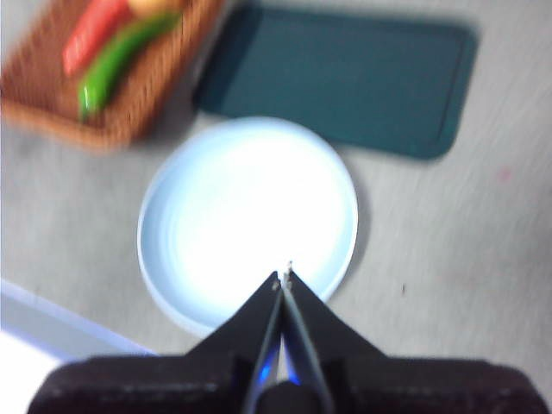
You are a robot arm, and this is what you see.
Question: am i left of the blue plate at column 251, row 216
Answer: no

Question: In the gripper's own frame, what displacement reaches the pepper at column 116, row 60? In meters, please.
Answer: It's 0.174 meters left, 0.066 meters up and 0.326 meters forward in the gripper's frame.

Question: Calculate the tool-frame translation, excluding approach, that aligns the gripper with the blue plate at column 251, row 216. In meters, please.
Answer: Move 0.029 meters left and 0.069 meters down.

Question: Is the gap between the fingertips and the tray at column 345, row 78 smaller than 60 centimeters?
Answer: yes

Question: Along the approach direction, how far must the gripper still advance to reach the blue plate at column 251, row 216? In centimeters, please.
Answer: Approximately 21.9 centimeters.

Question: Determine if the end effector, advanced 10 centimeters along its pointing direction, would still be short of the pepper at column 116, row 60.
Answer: yes

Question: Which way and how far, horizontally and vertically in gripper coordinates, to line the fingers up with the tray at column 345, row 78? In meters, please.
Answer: To center the tray at column 345, row 78 on the tool axis, the gripper moves 0.063 meters right and 0.051 meters up.

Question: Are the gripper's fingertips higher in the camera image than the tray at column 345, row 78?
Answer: No.

